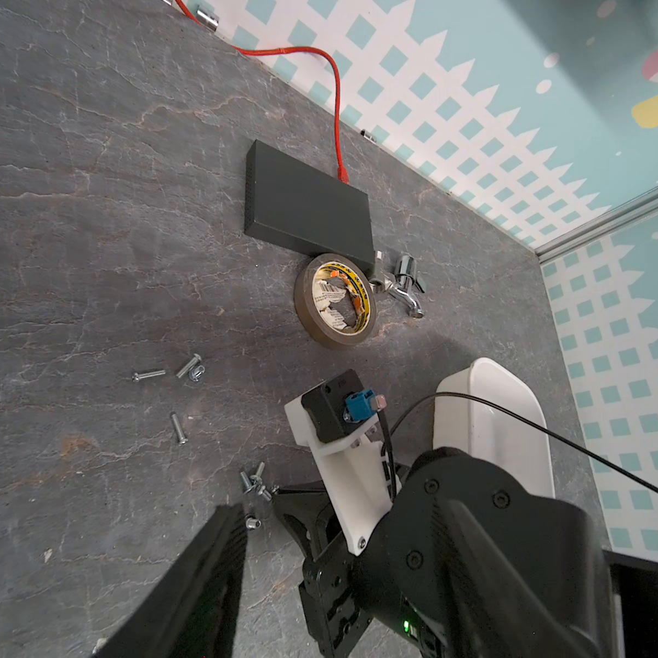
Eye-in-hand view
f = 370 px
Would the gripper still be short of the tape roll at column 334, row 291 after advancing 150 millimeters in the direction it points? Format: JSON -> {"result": true}
